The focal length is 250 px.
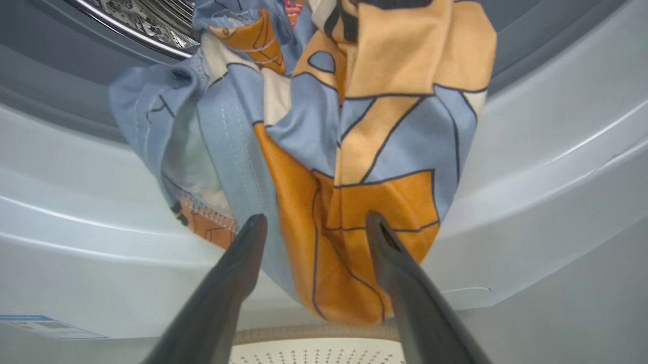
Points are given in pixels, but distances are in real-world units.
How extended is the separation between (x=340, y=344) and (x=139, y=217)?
0.199 meters

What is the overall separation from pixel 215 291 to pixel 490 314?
0.438m

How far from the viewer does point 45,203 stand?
126 millimetres

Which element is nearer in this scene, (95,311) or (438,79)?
(438,79)

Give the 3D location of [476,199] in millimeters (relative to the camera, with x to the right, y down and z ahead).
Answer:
(97, 16, 155)

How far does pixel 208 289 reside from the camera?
0.215ft

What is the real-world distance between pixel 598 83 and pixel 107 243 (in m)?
0.273

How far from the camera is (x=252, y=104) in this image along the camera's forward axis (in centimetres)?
9.9

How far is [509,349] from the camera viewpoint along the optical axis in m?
0.327

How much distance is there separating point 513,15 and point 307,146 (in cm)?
10.0

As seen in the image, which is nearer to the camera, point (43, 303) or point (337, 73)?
point (337, 73)

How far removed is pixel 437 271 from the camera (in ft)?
0.721

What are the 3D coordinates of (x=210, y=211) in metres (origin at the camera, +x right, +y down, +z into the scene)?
(-0.058, 0.019, 0.129)

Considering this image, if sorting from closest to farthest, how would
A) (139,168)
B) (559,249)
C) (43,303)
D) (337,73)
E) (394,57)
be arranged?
(394,57), (337,73), (139,168), (43,303), (559,249)

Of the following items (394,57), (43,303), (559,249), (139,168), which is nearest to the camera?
(394,57)

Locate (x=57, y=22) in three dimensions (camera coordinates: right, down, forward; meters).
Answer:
(-0.129, -0.075, 0.113)

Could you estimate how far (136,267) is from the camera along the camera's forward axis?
15.4 centimetres

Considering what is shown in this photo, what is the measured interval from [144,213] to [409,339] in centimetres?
15.0

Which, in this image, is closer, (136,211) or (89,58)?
(89,58)

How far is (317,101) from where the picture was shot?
0.096 m

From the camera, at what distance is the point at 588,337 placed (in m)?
0.339

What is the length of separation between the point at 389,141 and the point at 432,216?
0.036 m

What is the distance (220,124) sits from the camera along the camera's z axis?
0.335 ft
